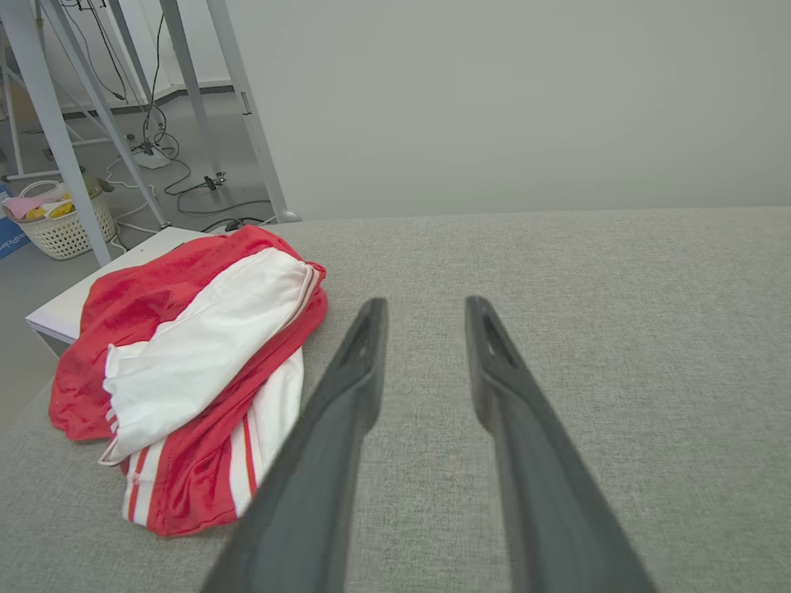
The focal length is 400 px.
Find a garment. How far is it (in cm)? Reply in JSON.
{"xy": [199, 459], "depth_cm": 21.9}
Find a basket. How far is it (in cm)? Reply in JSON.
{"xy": [57, 235], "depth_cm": 114.1}
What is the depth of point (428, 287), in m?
0.346
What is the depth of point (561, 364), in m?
0.269
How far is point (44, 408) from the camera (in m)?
0.300
